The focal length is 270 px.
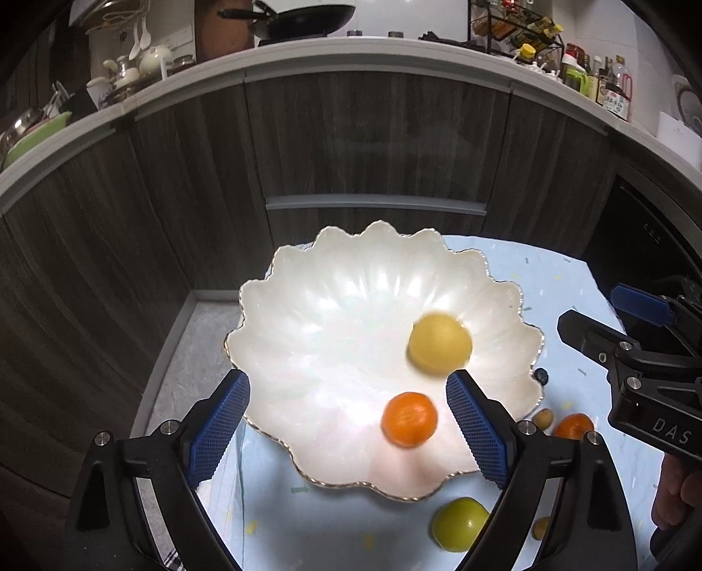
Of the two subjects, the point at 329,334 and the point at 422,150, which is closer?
the point at 329,334

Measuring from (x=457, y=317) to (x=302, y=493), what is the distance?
24.3 cm

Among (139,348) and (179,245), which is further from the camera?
(179,245)

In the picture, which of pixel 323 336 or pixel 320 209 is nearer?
pixel 323 336

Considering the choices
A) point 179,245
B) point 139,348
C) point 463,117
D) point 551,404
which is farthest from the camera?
point 179,245

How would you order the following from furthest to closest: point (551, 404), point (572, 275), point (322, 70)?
point (322, 70)
point (572, 275)
point (551, 404)

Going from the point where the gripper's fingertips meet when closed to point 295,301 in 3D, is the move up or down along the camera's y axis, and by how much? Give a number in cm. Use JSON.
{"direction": "up", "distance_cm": 3.2}

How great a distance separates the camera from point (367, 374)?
0.255 m

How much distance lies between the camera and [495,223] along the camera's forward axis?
65.3 centimetres

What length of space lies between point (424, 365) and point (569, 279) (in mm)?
330

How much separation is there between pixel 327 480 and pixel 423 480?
6.6 cm

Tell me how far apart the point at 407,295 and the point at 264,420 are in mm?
217

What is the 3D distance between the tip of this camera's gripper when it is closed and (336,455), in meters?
0.102

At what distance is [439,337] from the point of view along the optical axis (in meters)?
0.235

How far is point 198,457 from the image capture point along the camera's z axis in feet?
0.200

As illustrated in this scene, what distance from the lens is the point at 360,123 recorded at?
495 millimetres

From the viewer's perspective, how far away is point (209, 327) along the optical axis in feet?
2.959

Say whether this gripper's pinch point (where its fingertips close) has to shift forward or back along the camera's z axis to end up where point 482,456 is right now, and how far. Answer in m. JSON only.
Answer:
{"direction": "back", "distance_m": 0.060}

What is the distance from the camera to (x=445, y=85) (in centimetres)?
40.9

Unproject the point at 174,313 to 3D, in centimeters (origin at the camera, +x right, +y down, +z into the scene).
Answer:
(-61.5, 5.0, 81.3)

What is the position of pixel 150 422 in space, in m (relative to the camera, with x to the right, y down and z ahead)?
(-0.642, 0.400, 0.633)

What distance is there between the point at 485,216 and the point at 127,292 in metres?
1.010

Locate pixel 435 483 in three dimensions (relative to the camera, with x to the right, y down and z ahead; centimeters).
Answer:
(5.6, 12.0, 13.9)

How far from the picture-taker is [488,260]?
0.377 m

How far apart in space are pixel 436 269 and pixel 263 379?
228 millimetres

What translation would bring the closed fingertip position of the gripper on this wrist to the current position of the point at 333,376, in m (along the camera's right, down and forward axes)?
(-0.014, 0.040, 0.122)

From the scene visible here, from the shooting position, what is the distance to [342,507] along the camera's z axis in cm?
17.1
